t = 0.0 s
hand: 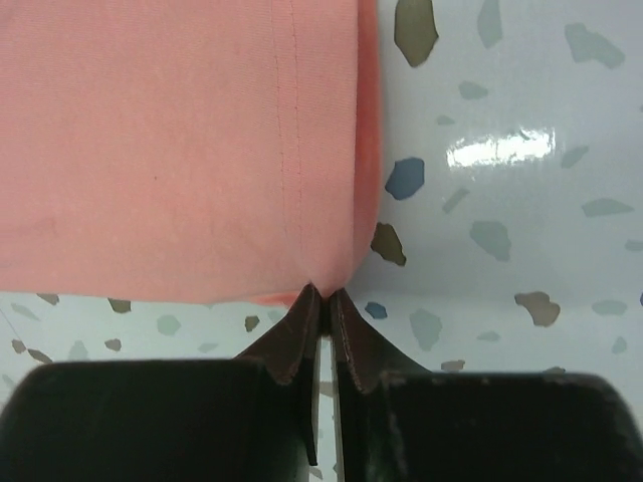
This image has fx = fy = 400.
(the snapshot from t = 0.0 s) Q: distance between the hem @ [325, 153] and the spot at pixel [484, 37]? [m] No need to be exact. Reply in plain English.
My estimate is 0.06 metres.
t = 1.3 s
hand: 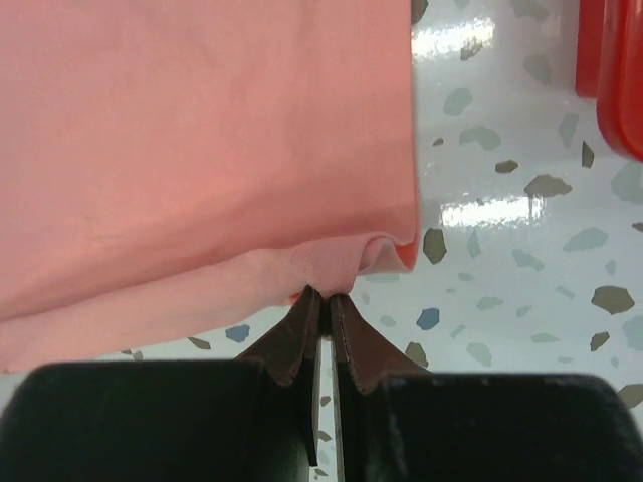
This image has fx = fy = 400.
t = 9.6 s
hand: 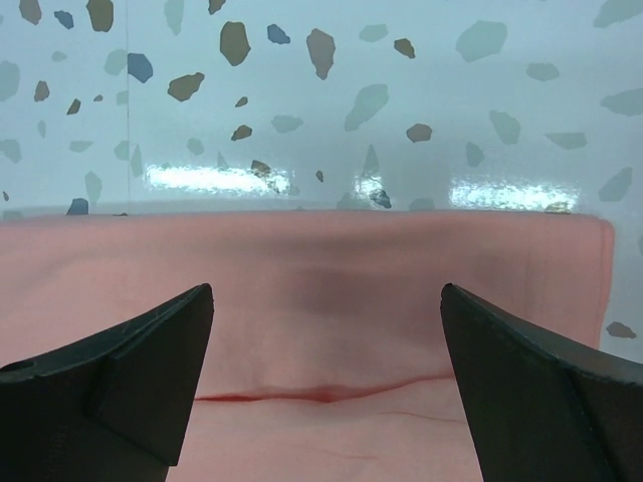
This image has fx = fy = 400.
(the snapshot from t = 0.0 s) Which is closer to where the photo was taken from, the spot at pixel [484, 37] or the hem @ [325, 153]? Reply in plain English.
It looks like the spot at pixel [484, 37] is nearer.
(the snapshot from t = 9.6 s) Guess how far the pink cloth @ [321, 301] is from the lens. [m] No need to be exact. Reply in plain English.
The camera is 0.19 metres from the pink cloth @ [321, 301].
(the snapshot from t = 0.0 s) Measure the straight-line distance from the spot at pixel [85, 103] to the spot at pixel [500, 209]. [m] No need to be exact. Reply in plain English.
Roughly 0.15 metres in a straight line.
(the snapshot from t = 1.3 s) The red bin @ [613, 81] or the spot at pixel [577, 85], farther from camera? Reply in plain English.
My answer is the spot at pixel [577, 85].
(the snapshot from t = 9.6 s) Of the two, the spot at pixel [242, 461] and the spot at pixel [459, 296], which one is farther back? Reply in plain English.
That would be the spot at pixel [242, 461].
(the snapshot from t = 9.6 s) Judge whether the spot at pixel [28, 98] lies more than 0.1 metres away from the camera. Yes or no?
yes
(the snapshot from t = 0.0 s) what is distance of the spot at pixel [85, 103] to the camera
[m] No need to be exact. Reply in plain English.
Maybe 0.14 metres.
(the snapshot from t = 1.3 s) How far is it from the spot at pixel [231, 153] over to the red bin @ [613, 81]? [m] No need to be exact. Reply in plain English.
Estimated: 0.17 metres.
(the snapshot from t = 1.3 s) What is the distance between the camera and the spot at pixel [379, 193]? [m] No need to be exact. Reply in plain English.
0.20 metres or so.
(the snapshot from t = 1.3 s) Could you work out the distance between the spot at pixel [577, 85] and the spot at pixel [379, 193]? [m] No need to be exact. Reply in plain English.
About 0.10 metres.
